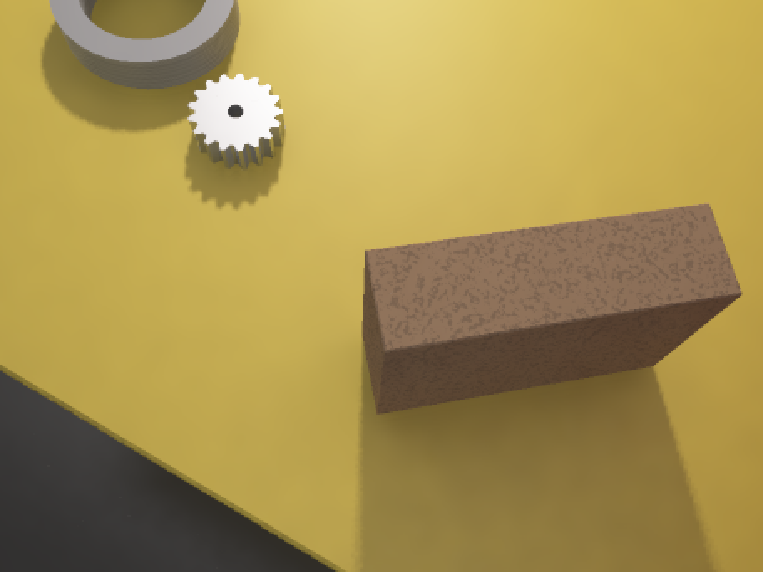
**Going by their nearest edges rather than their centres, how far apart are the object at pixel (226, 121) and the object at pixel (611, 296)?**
About 4.9 inches.

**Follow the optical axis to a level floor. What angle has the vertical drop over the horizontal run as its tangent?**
About 66 degrees.

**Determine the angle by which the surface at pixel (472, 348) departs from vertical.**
About 0 degrees.

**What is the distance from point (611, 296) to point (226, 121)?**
About 9.9 inches.

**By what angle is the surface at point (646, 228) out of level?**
About 0 degrees.

